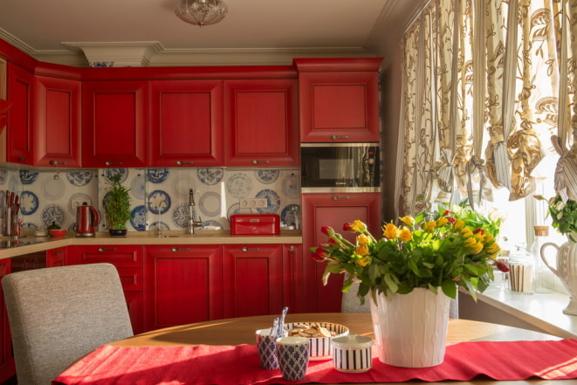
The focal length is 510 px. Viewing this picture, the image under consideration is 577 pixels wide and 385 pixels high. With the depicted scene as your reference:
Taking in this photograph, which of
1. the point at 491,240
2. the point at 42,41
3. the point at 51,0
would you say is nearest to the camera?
the point at 491,240

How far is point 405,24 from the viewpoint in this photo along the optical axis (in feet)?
12.3

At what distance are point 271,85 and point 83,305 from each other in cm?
290

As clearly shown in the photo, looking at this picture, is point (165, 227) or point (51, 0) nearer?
point (51, 0)

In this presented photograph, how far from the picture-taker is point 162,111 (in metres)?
4.28

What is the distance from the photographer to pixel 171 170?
15.1ft

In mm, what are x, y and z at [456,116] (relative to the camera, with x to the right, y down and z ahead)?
(859, -389, 2605)

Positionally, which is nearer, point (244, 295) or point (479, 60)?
point (479, 60)

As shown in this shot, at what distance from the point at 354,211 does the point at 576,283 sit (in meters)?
2.30

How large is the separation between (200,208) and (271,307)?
116cm

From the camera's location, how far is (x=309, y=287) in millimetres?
4060

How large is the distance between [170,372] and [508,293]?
180 cm

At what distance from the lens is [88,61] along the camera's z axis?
14.8ft

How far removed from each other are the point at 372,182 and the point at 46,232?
2.83 metres

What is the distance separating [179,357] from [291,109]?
10.4ft

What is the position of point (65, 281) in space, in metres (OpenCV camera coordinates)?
(-0.78, 0.31, 1.77)

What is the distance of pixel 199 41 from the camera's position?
4.44 metres

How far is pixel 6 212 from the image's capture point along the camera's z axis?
409cm

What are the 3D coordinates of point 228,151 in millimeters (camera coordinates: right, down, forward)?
(-507, -345, 4279)

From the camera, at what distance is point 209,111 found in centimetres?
428

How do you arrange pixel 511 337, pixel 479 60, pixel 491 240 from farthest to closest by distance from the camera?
pixel 479 60 → pixel 511 337 → pixel 491 240

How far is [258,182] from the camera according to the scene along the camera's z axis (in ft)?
15.1

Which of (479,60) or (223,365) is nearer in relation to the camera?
(223,365)
